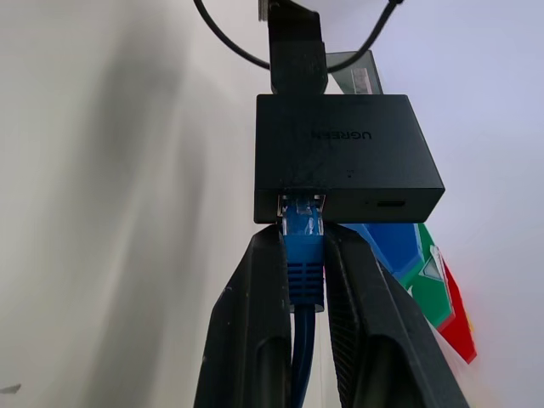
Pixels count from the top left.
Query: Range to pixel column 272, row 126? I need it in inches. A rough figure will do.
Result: 4
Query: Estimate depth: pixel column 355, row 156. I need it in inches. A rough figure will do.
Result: 4
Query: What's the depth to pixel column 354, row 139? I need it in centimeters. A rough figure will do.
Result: 11
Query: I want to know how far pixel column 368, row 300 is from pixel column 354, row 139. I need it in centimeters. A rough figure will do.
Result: 6
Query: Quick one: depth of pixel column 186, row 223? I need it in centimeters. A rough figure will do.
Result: 23
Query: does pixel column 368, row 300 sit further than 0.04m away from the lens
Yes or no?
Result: yes
